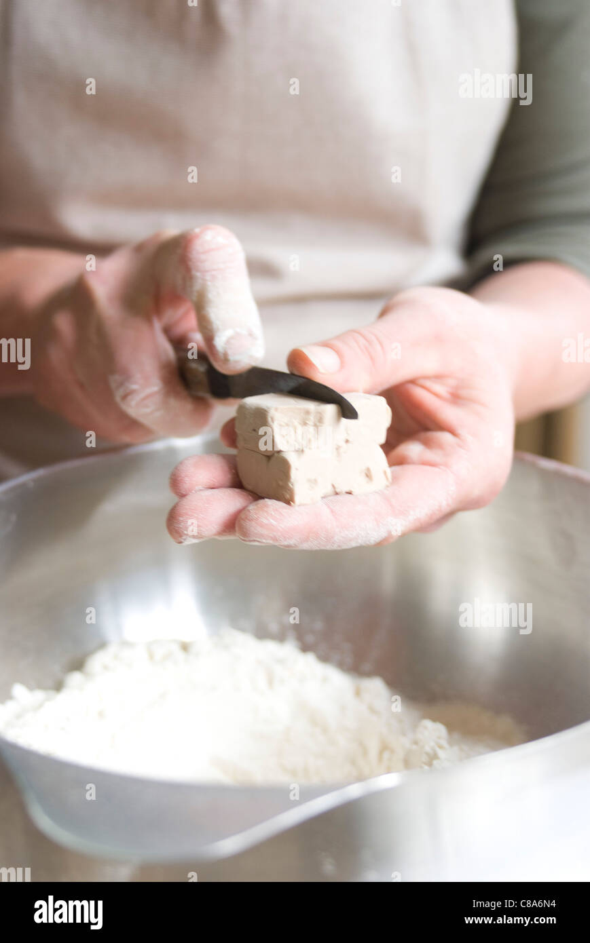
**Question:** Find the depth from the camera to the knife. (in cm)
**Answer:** 50.4 cm

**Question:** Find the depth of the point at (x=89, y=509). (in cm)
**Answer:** 55.9 cm

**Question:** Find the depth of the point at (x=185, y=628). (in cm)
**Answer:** 58.2 cm

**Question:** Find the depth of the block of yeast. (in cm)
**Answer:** 47.1 cm

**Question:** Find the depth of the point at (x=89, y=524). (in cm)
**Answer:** 56.2 cm

